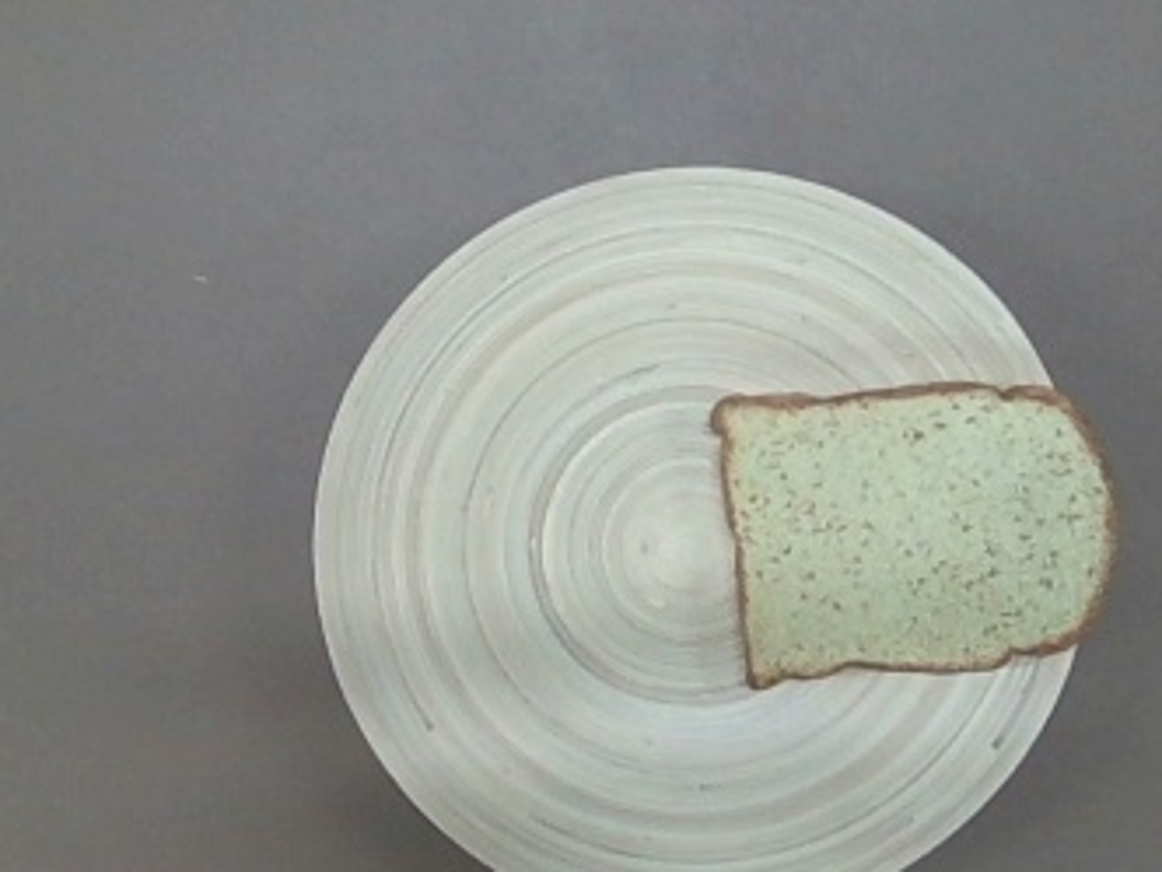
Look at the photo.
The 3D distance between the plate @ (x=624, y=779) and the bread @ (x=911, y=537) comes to 14.8 centimeters.
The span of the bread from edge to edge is 13.2 centimeters.
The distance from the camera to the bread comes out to 48.7 centimeters.
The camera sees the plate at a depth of 53.5 centimeters.
